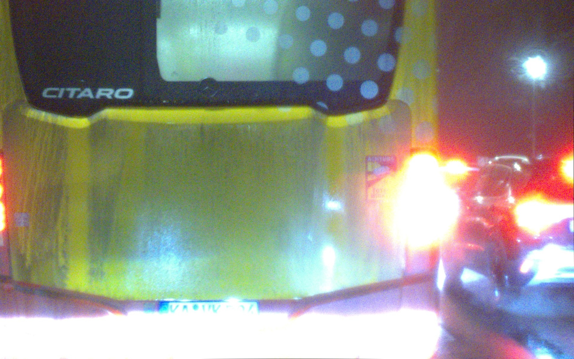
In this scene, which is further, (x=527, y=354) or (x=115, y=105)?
(x=527, y=354)

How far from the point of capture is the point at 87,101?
538 cm

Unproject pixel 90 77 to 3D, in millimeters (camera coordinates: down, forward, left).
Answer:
(-513, 5382, 1025)

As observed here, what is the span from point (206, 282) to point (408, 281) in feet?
3.50

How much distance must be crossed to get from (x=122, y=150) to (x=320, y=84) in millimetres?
1093

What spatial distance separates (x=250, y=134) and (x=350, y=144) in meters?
0.53

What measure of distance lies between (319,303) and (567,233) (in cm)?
526

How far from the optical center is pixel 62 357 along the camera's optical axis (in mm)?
5383

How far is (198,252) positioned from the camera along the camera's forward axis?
5354 mm

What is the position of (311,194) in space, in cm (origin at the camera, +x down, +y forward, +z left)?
(10, 540, -14)

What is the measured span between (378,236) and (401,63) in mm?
918

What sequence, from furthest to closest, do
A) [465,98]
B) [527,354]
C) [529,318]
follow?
1. [529,318]
2. [527,354]
3. [465,98]

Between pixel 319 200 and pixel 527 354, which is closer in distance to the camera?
pixel 319 200

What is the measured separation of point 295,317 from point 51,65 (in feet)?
6.01

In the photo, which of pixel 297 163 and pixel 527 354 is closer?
pixel 297 163

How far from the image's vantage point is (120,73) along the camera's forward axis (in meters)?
5.32

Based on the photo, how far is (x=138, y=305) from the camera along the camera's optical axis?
5366mm

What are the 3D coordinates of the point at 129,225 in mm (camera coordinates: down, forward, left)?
(257, 5352, 815)

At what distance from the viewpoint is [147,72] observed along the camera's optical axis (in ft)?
17.6

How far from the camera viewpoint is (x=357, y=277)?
5412 mm

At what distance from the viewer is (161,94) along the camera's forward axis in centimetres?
537

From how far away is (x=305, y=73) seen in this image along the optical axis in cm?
539

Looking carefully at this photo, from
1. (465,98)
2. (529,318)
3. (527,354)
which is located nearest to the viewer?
(465,98)
